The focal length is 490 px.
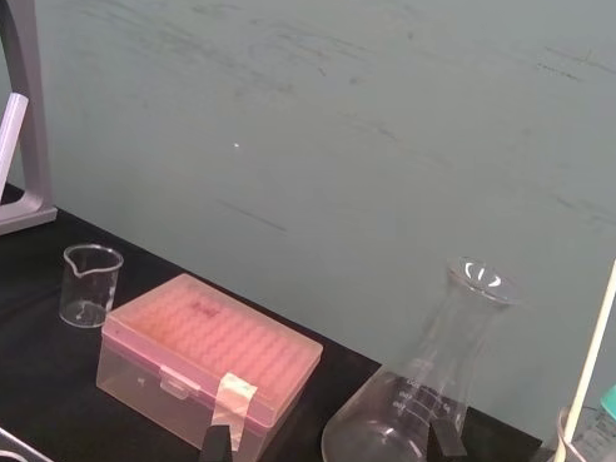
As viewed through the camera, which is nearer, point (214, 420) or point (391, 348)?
point (214, 420)

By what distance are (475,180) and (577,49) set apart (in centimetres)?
17.5

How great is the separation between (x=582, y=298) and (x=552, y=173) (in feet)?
0.543

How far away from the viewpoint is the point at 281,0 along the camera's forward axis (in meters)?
0.633

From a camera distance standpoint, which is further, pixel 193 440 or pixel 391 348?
pixel 391 348

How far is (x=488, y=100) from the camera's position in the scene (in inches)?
23.28

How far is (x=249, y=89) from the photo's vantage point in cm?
67.5

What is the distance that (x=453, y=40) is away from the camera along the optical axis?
58.6 centimetres

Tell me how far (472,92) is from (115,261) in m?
0.450

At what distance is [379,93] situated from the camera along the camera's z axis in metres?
0.626

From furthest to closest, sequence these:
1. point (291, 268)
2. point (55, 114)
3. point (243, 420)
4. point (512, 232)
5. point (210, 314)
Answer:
point (55, 114)
point (291, 268)
point (512, 232)
point (210, 314)
point (243, 420)

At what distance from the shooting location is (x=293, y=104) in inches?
26.06

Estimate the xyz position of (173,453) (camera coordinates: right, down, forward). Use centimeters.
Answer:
(-7.8, 12.9, 27.5)

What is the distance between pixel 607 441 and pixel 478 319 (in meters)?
0.099

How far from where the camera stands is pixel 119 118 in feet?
2.460

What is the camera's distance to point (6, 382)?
0.283 meters

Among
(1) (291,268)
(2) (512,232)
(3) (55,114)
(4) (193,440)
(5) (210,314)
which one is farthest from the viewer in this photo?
(3) (55,114)

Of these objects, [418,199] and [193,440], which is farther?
[418,199]

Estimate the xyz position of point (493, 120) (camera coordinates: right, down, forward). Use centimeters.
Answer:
(22.0, -13.0, 59.5)

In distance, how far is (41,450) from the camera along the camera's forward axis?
9.88 inches

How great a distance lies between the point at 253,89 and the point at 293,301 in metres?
0.307

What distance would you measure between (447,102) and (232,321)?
416 mm

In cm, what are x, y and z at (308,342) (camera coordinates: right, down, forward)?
(0.0, 7.5, 32.6)
